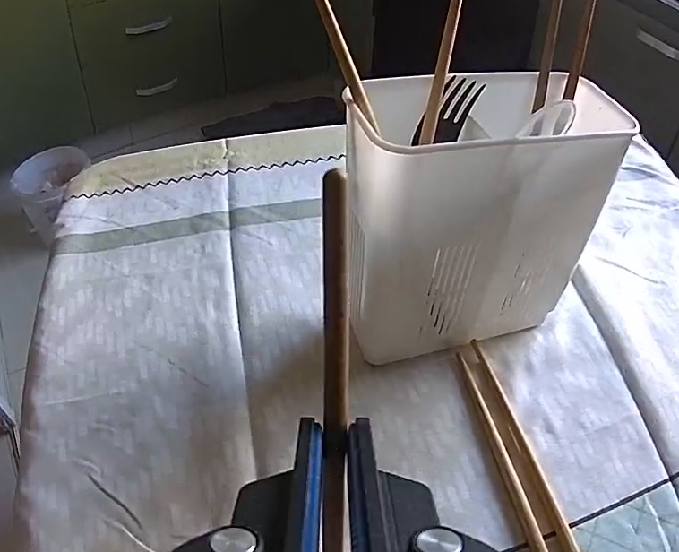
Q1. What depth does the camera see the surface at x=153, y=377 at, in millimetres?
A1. 318 millimetres

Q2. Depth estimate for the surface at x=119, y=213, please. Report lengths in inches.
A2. 17 inches

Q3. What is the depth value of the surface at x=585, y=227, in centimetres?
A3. 28 centimetres

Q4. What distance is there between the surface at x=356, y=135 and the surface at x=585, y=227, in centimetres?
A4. 14 centimetres

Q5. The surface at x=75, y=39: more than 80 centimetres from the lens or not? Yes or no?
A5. Yes

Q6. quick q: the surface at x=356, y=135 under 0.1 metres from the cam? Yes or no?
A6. No

